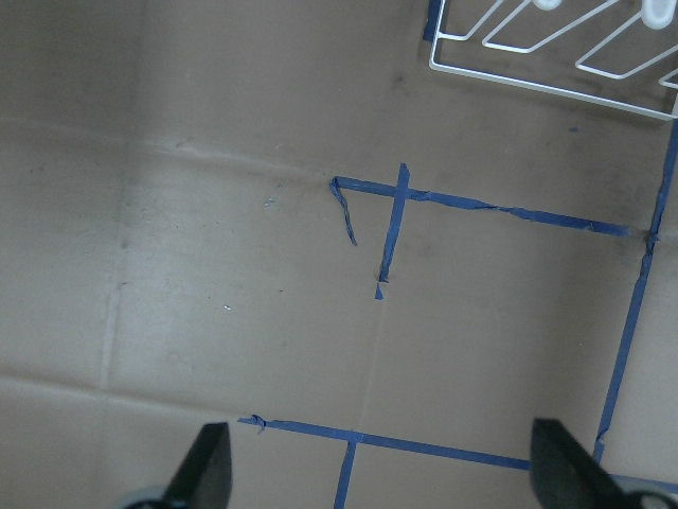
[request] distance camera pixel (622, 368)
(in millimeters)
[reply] 475 millimeters
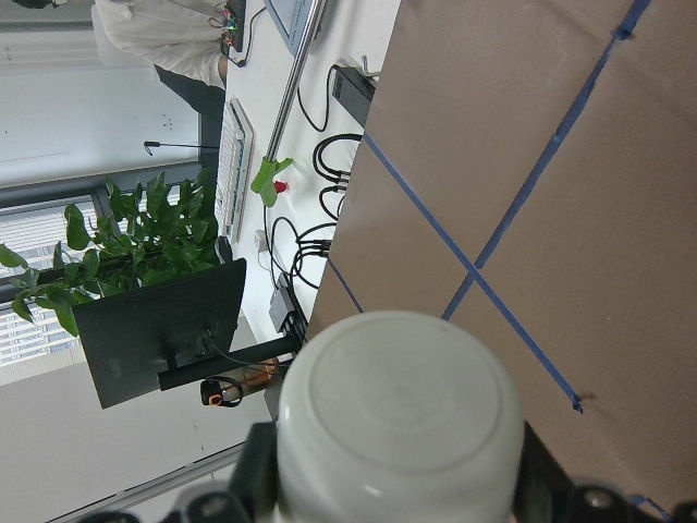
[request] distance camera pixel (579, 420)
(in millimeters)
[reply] 450 millimeters
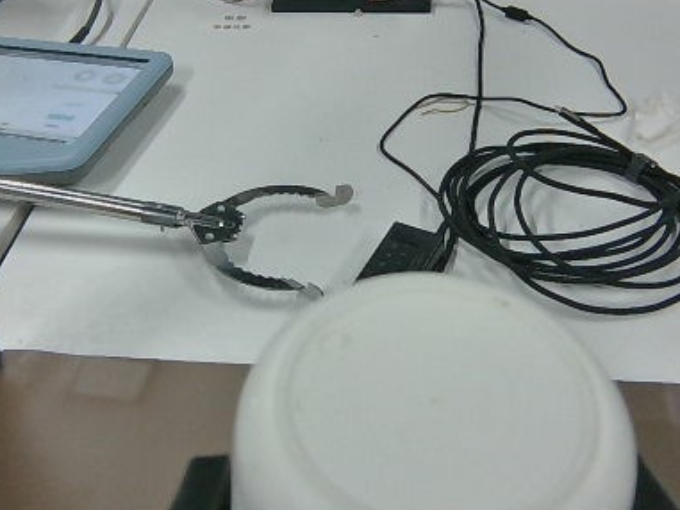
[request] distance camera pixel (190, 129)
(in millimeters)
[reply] 842 millimeters
